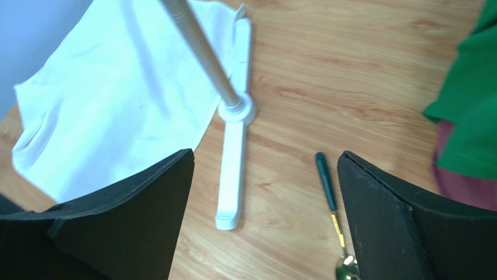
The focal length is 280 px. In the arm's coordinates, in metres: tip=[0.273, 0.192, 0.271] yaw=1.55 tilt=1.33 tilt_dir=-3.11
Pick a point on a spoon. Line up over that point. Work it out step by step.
Spoon: pixel (343, 266)
Where the gripper would land: (305, 216)
Gap right in the picture ≈ 0.043 m
Gap up in the picture ≈ -0.062 m
Picture right, in the arm's axes = (cos(yaw), sin(yaw)) = (cos(1.55), sin(1.55)) = (0.021, 1.000)
Picture up, in the arm's axes = (-sin(yaw), cos(yaw)) = (-1.000, 0.021)
Move = gap right · picture right + gap up · picture up = 0.043 · (0.021, 1.000) + (-0.062) · (-1.000, 0.021) = (0.063, 0.042) m
Goal = tip + move = (0.273, 0.192) + (0.063, 0.042) = (0.336, 0.234) m
Length of the move = √(0.063² + 0.042²) = 0.076 m
Already lined up (within 0.02 m)? 0.076 ≥ 0.02, so no
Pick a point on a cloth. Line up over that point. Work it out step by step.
Cloth: pixel (489, 100)
Where the gripper would land: (305, 216)
Gap right in the picture ≈ 0.157 m
Gap up in the picture ≈ 0.055 m
Picture right, in the arm's axes = (cos(yaw), sin(yaw)) = (cos(1.55), sin(1.55)) = (0.021, 1.000)
Picture up, in the arm's axes = (-sin(yaw), cos(yaw)) = (-1.000, 0.021)
Move = gap right · picture right + gap up · picture up = 0.157 · (0.021, 1.000) + 0.055 · (-1.000, 0.021) = (-0.052, 0.158) m
Goal = tip + move = (0.273, 0.192) + (-0.052, 0.158) = (0.221, 0.350) m
Length of the move = √((-0.052)² + 0.158²) = 0.166 m
Already lined up (within 0.02 m)? 0.166 ≥ 0.02, so no
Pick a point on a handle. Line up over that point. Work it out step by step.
Handle: pixel (320, 157)
Where the gripper would land: (305, 216)
Gap right in the picture ≈ 0.027 m
Gap up in the picture ≈ 0.080 m
Picture right, in the arm's axes = (cos(yaw), sin(yaw)) = (cos(1.55), sin(1.55)) = (0.021, 1.000)
Picture up, in the arm's axes = (-sin(yaw), cos(yaw)) = (-1.000, 0.021)
Move = gap right · picture right + gap up · picture up = 0.027 · (0.021, 1.000) + 0.080 · (-1.000, 0.021) = (-0.079, 0.029) m
Goal = tip + move = (0.273, 0.192) + (-0.079, 0.029) = (0.194, 0.221) m
Length of the move = √((-0.079)² + 0.029²) = 0.084 m
Already lined up (within 0.02 m)? 0.084 ≥ 0.02, so no
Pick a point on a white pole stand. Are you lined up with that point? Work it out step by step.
White pole stand: pixel (237, 116)
Where the gripper would land: (305, 216)
Gap right in the picture ≈ -0.096 m
Gap up in the picture ≈ 0.152 m
Picture right, in the arm's axes = (cos(yaw), sin(yaw)) = (cos(1.55), sin(1.55)) = (0.021, 1.000)
Picture up, in the arm's axes = (-sin(yaw), cos(yaw)) = (-1.000, 0.021)
Move = gap right · picture right + gap up · picture up = -0.096 · (0.021, 1.000) + 0.152 · (-1.000, 0.021) = (-0.154, -0.093) m
Goal = tip + move = (0.273, 0.192) + (-0.154, -0.093) = (0.119, 0.099) m
Length of the move = √((-0.154)² + (-0.093)²) = 0.180 m
Lined up (within 0.02 m)? 0.180 ≥ 0.02, so no
